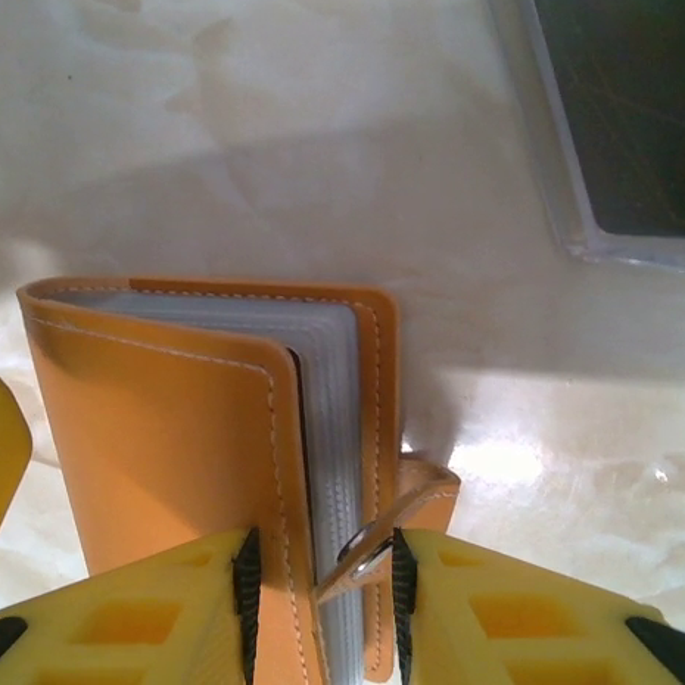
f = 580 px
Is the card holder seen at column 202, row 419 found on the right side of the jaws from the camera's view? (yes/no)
No

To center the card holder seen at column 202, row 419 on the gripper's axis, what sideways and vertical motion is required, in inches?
0.8 to the left, 0.9 up

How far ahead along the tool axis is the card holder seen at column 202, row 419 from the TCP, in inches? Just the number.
0.3

